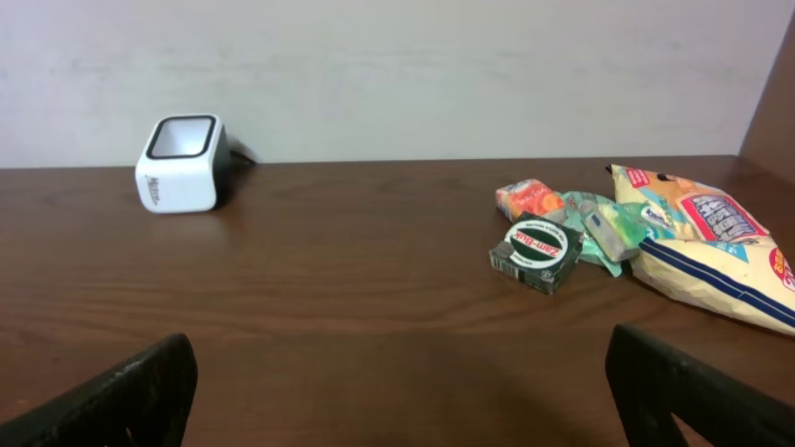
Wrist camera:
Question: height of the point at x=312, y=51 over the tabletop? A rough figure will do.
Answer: 16 centimeters

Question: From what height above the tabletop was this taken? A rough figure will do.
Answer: 24 centimeters

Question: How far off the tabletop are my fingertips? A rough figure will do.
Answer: 16 centimeters

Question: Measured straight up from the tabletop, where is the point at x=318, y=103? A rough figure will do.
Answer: 9 centimeters

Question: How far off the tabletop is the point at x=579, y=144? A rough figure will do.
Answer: 2 centimeters

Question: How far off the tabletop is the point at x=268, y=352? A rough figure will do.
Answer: 0 centimeters

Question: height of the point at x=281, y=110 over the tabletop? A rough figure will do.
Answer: 8 centimeters

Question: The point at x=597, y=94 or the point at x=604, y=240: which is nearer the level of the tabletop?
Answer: The point at x=604, y=240

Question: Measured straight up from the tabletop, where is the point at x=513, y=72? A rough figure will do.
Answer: 13 centimeters

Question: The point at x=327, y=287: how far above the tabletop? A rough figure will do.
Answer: 0 centimeters

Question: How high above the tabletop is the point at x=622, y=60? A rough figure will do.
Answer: 14 centimeters

